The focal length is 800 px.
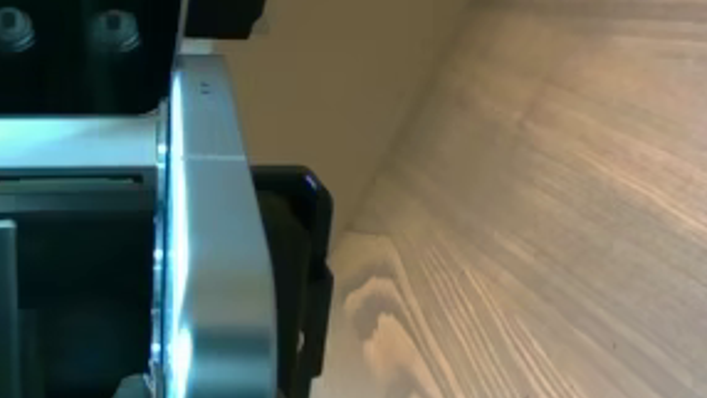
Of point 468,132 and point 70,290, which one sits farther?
point 468,132

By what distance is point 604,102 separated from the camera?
2.135ft

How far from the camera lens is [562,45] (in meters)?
0.735

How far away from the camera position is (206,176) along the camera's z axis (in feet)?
0.262

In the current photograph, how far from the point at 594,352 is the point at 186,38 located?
18.18 inches

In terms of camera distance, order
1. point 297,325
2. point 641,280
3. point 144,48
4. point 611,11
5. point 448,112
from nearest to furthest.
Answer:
point 144,48
point 297,325
point 641,280
point 611,11
point 448,112

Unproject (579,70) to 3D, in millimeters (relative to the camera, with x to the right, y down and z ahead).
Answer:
(183, -108, 697)

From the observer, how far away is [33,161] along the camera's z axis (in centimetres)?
18.1

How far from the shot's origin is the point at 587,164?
64.0cm

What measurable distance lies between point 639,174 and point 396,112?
1.419ft

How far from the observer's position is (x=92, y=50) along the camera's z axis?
0.136 meters

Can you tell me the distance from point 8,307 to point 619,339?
463mm

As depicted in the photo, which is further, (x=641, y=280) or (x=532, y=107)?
(x=532, y=107)

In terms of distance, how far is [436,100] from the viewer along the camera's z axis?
0.935 m

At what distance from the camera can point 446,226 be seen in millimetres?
794

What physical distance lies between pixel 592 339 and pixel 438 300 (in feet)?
0.683

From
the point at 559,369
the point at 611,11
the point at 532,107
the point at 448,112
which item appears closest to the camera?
the point at 559,369

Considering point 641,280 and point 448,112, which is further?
point 448,112

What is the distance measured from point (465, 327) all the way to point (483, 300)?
28mm

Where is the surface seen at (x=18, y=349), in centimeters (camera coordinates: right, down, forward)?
(-5.9, 2.7, 13.7)

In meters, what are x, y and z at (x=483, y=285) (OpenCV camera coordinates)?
(0.102, 0.069, 0.698)

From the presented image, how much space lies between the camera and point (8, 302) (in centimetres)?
13.6

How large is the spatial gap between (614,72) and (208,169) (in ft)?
2.027
